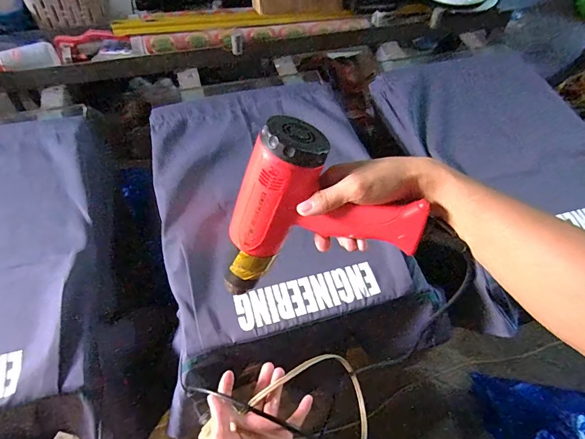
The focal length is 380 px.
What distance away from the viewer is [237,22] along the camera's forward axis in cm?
99.5

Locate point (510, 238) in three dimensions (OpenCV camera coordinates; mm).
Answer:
(193, 17, 331)

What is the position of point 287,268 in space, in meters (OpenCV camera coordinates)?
(-0.009, 0.084, 0.641)

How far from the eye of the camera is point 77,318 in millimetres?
584

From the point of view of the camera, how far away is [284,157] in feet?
1.170

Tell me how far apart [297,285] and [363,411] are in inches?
9.42

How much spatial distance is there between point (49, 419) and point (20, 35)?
93.0 centimetres

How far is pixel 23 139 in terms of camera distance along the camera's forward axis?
31.49 inches

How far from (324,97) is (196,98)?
307mm

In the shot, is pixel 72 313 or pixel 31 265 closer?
pixel 72 313

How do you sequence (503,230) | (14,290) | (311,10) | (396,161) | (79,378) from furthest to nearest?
(311,10)
(14,290)
(79,378)
(396,161)
(503,230)

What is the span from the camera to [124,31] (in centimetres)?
90.8

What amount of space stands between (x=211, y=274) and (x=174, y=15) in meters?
0.718

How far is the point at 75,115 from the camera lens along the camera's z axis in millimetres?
845

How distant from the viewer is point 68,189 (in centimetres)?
73.1

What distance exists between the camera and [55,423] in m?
0.661

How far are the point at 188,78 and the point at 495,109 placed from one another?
75.6cm

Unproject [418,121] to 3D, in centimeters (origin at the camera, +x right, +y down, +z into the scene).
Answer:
(28.5, -22.2, 85.3)

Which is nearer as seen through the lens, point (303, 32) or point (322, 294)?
point (322, 294)

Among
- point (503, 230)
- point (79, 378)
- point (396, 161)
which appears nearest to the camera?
point (503, 230)

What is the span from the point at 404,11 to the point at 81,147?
883mm

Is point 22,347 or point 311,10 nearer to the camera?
point 22,347

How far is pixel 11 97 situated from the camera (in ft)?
3.020
